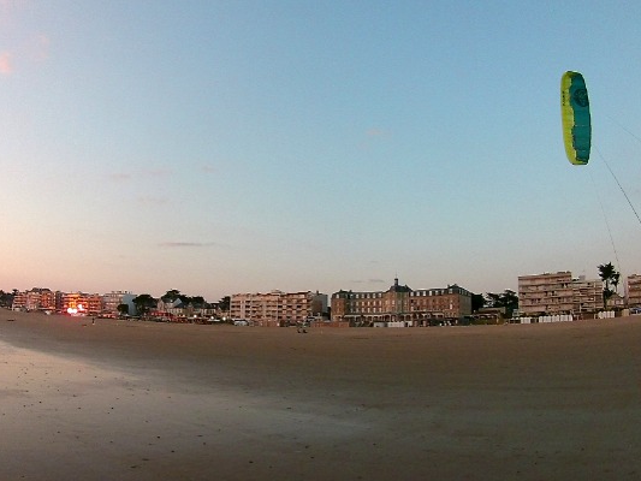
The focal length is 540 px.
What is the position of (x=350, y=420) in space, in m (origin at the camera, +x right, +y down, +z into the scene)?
(0.60, 3.66, 11.08)

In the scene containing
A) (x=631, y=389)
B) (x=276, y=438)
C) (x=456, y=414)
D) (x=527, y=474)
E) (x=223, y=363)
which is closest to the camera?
(x=527, y=474)

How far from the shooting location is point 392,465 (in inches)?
299

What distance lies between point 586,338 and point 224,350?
816 inches

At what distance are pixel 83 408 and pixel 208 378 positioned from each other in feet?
22.0

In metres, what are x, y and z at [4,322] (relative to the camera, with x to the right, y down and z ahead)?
(-40.96, 10.70, 68.63)

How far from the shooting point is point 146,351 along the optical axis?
102ft

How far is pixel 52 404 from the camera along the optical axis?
39.4ft

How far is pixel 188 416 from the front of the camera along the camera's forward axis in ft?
36.6

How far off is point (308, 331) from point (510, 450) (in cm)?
6238

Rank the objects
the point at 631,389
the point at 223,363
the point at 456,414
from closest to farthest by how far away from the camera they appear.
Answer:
the point at 456,414, the point at 631,389, the point at 223,363

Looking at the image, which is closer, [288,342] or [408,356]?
[408,356]

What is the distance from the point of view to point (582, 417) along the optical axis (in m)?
10.7

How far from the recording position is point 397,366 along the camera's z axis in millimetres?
21974

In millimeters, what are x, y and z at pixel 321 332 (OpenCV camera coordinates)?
(106, 11032, 65132)

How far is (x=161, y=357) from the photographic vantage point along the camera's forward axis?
27.1m

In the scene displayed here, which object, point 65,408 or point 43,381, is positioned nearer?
point 65,408

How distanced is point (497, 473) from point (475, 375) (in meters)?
11.2

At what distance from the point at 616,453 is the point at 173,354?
25.0 metres

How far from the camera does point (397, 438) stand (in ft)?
30.8

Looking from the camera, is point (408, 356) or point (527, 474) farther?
point (408, 356)

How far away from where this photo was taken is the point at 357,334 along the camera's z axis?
2133 inches

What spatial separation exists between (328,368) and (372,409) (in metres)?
9.30
